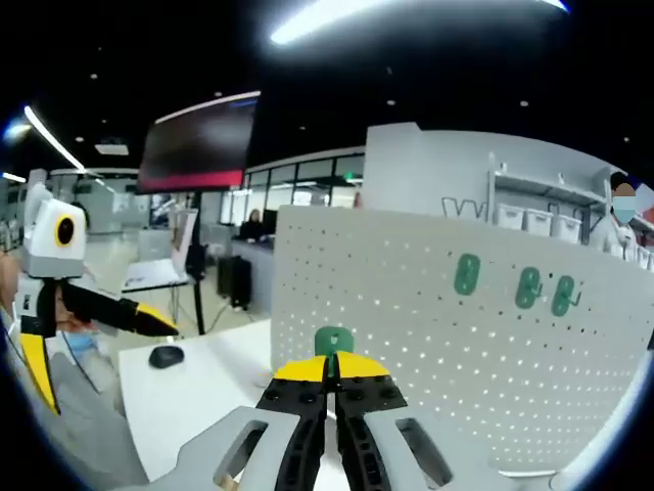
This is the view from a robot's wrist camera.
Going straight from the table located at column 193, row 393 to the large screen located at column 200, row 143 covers 73.0 centimeters.
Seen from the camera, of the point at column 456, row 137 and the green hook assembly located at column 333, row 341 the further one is the point at column 456, row 137.
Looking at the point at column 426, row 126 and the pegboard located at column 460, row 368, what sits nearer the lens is the pegboard located at column 460, row 368.
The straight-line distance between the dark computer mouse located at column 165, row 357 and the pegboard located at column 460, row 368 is 57.1 centimeters.
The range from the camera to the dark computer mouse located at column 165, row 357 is 35.0 centimeters.
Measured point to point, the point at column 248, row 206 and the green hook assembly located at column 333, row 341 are 592.5 centimeters apart.
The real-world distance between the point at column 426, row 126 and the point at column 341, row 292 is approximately 303.0 centimeters.
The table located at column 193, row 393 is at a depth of 30.4 centimeters.
